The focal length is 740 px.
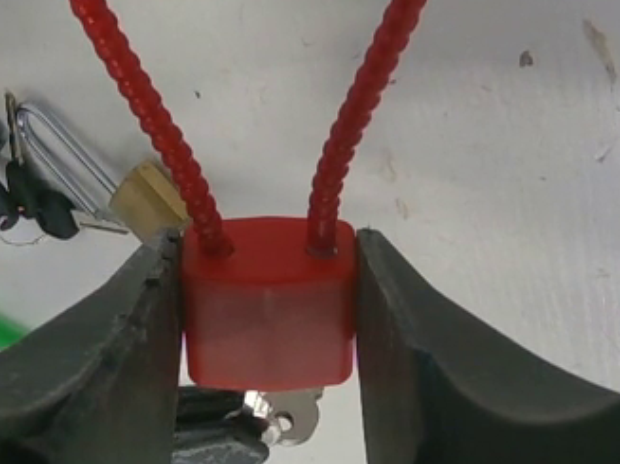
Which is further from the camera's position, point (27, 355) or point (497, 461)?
point (27, 355)

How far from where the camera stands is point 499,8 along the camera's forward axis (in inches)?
6.49

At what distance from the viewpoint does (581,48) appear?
0.161m

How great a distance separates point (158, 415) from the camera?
10.6cm

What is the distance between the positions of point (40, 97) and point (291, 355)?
0.175 meters

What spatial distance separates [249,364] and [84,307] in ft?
0.165

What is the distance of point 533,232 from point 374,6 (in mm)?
72

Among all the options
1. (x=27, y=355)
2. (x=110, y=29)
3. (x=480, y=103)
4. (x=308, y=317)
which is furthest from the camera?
(x=480, y=103)

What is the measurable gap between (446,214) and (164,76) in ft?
0.322

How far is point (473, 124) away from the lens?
0.611 ft

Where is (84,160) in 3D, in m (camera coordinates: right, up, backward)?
(-0.085, 0.027, -0.275)

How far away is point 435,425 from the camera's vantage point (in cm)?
7.4

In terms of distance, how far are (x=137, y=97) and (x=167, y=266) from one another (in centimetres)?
2.8

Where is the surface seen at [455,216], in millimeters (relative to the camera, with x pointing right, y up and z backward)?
(40, 5, -206)

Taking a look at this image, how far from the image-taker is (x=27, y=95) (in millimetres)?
272

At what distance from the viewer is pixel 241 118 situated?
0.224 meters

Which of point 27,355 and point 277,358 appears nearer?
point 27,355

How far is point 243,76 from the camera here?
214 millimetres

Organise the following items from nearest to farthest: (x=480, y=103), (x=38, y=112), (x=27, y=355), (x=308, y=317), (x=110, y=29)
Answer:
1. (x=27, y=355)
2. (x=110, y=29)
3. (x=308, y=317)
4. (x=480, y=103)
5. (x=38, y=112)

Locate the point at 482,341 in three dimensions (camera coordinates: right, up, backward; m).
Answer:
(0.021, -0.013, -0.092)

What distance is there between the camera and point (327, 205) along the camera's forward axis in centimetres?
13.1

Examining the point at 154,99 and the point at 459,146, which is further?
the point at 459,146

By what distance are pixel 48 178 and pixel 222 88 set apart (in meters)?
0.112
